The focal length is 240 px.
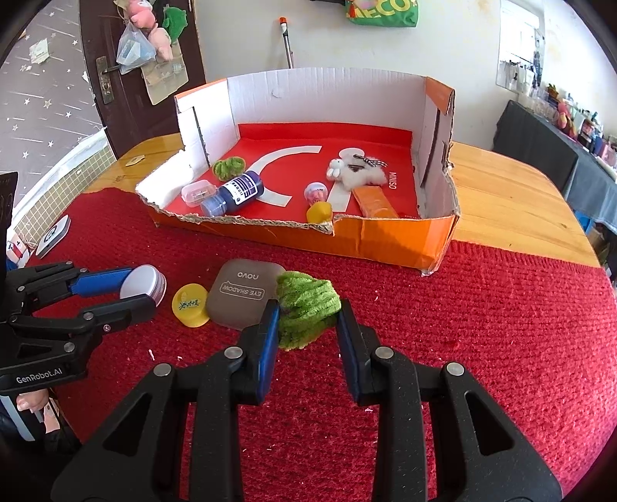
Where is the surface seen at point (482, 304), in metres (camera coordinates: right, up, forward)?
(0.125, -0.041, 0.132)

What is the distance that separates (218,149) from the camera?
300 mm

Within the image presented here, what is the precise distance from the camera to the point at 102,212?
0.261 m

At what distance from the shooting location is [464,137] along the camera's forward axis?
3.292 ft

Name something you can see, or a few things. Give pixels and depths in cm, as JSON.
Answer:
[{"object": "green fuzzy ball", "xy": [307, 309], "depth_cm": 10.5}, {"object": "blue bottle", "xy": [235, 193], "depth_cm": 19.4}, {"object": "orange cardboard box", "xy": [386, 241], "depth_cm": 13.2}]

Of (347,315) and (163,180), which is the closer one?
(347,315)

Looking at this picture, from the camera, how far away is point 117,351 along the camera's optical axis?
0.127 meters

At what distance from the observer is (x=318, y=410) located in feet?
0.344

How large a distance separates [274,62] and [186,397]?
147.4cm

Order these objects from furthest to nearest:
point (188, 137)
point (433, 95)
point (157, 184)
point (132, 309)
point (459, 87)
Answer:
point (459, 87)
point (188, 137)
point (157, 184)
point (433, 95)
point (132, 309)

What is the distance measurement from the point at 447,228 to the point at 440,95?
120mm

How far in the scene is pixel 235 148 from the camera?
32.2cm

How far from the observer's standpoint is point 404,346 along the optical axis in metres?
0.124

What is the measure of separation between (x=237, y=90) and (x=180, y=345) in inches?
12.88

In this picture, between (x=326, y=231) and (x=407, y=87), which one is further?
(x=407, y=87)

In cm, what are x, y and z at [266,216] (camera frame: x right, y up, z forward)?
(-3.5, 2.6, 20.4)

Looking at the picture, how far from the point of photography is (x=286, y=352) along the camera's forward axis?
0.129m

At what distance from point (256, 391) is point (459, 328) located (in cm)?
13.1
